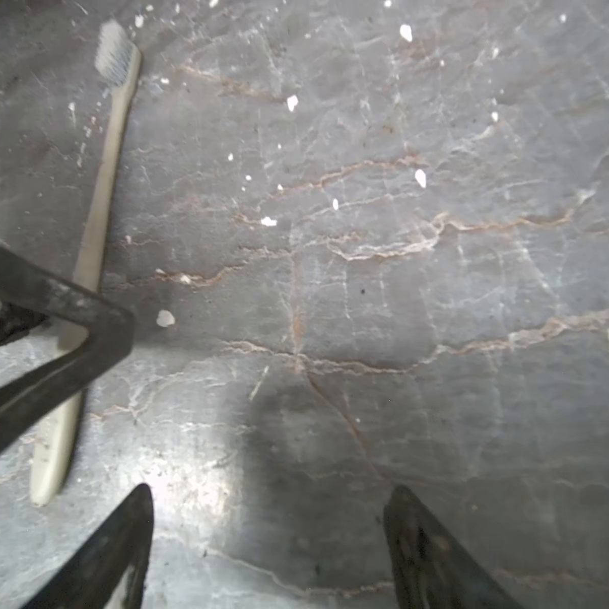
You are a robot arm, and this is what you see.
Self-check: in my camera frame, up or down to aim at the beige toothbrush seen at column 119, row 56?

up

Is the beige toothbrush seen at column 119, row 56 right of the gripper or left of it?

left

